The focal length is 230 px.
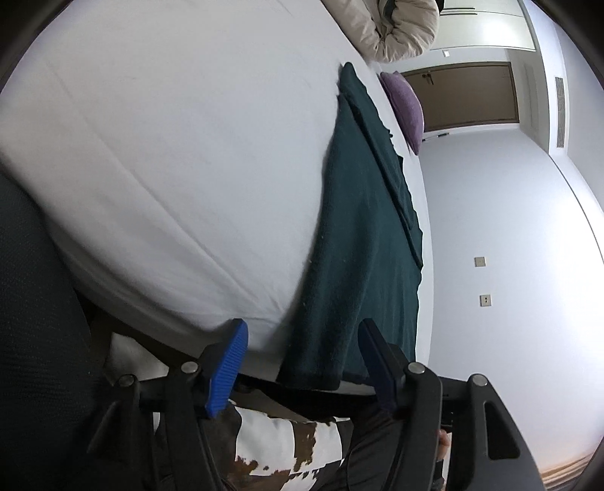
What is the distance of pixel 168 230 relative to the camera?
85 mm

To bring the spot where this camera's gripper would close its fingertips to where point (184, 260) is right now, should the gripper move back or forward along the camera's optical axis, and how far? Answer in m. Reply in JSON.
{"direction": "back", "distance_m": 0.039}

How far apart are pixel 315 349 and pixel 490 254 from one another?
1975 mm

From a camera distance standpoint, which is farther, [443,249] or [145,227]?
[443,249]

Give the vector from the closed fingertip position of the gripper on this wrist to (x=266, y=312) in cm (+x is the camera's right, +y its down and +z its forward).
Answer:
(-2.1, -0.4, 0.0)

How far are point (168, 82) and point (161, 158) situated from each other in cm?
4.7

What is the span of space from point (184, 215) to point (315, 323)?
109mm

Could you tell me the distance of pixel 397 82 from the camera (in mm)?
731

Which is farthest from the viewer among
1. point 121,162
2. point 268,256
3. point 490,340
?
point 490,340

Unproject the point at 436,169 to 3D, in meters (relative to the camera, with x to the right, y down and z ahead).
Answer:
(1.552, -1.038, 2.183)

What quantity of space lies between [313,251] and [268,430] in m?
0.19

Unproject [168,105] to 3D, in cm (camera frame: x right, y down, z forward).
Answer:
(-6.6, -7.5, 7.9)

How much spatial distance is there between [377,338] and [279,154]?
5.20 inches

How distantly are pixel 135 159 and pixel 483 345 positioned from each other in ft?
6.00

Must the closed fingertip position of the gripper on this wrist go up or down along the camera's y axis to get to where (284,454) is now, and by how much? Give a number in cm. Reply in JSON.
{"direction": "down", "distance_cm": 18.1}

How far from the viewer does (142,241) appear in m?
0.07

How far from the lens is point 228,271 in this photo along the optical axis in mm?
111

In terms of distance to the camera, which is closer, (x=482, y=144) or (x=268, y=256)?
(x=268, y=256)

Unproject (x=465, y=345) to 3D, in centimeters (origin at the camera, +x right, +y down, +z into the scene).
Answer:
(114.7, 60.5, 123.6)

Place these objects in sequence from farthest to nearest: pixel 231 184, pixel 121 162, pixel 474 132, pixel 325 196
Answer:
pixel 474 132 > pixel 325 196 > pixel 231 184 > pixel 121 162

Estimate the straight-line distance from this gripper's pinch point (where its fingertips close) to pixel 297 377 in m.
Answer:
0.04

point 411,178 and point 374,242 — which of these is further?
point 411,178

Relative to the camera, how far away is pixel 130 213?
0.230ft

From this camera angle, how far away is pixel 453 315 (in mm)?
1399

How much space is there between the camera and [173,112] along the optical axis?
8.2 cm

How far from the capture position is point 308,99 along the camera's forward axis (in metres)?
0.19

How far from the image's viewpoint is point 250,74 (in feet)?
0.41
